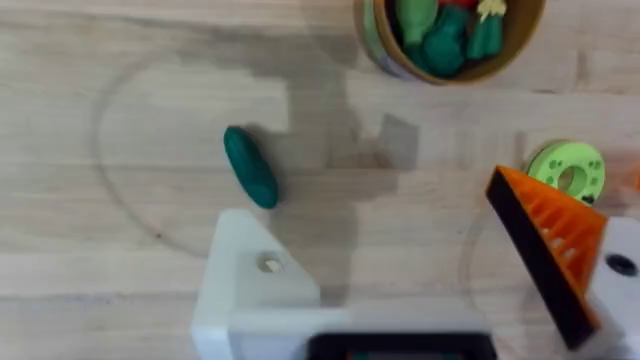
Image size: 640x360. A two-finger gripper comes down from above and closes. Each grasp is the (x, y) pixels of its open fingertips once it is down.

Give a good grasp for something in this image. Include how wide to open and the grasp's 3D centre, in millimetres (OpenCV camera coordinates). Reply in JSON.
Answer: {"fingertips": [[228, 179], [274, 155]], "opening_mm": 54, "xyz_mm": [-68, -17, 379]}

